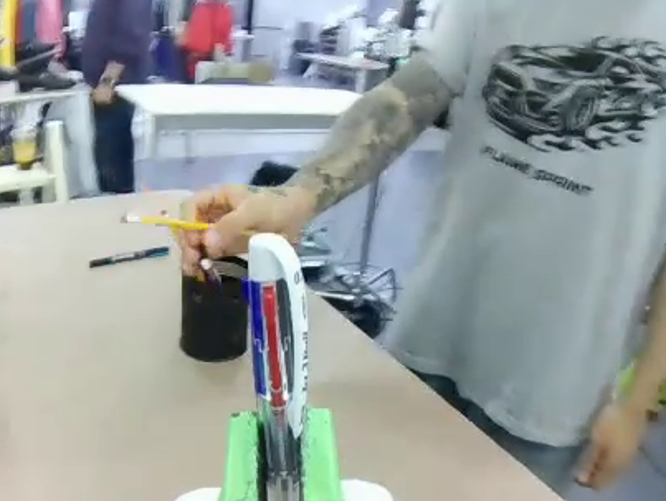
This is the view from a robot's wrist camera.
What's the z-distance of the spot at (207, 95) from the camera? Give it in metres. Approx. 2.428 m.
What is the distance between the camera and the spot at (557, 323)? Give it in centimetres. Approx. 70.6 cm.
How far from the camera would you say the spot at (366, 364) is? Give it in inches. Approx. 26.6 in.
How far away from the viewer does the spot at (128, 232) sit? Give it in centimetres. Approx. 94.4 cm.
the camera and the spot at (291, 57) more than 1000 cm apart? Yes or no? No.
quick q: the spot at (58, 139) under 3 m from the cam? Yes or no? Yes.
